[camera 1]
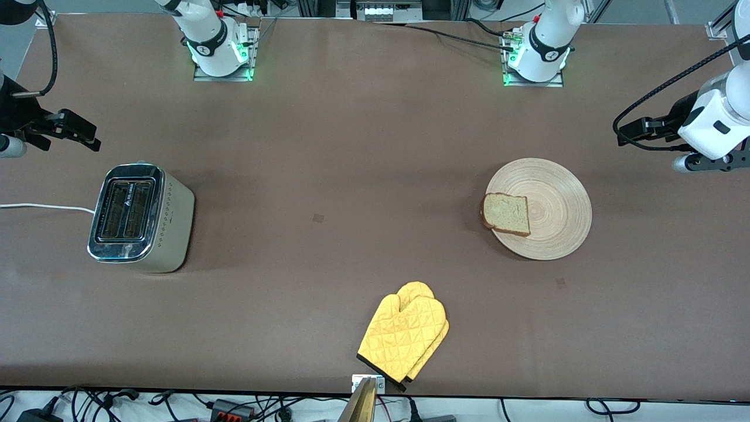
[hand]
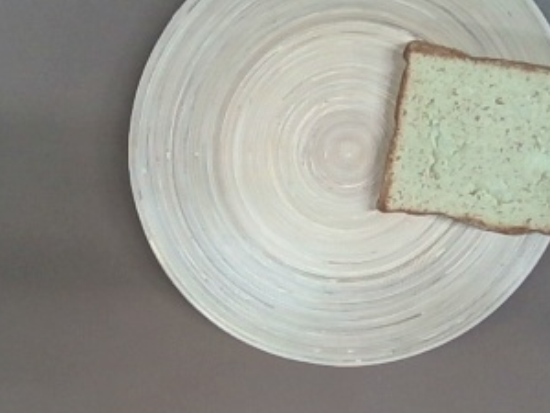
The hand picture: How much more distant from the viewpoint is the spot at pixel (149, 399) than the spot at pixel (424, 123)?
3.5 inches
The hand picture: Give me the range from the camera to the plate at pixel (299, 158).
20.1 inches
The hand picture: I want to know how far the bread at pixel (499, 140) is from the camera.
18.5 inches
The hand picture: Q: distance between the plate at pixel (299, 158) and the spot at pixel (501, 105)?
5.5 inches
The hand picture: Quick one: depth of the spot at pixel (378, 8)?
18.7 inches
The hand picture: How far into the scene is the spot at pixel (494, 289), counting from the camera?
20.1 inches
